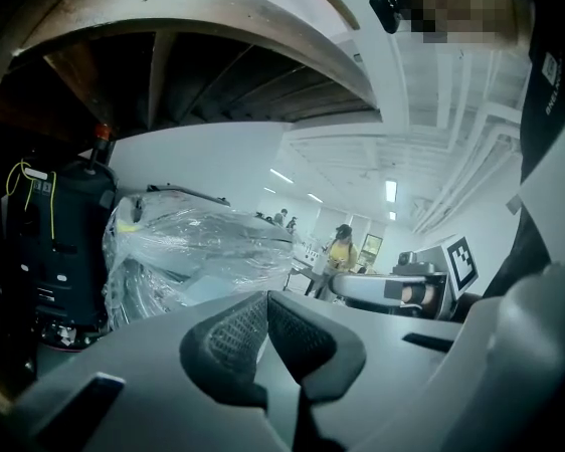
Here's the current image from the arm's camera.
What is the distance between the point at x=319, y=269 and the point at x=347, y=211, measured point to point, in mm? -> 2960
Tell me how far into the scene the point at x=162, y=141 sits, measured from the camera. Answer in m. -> 0.989
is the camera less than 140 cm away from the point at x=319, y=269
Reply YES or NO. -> NO
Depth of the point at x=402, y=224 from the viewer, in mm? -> 3642
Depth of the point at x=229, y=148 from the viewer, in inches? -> 60.1
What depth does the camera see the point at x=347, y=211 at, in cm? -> 439.6
